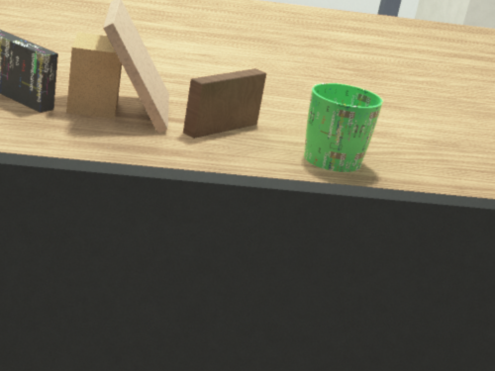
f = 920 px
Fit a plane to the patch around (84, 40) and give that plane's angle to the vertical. 90 degrees
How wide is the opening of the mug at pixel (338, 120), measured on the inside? 0.080 m
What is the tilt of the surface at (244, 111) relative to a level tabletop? 90 degrees
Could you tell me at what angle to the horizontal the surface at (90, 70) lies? 90 degrees
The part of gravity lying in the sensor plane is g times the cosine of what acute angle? 23 degrees
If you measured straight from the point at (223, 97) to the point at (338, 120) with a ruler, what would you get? 0.152 m
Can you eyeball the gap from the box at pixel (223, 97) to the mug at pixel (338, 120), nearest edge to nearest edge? 0.085 m
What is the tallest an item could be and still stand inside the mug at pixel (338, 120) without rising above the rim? 0.076 m
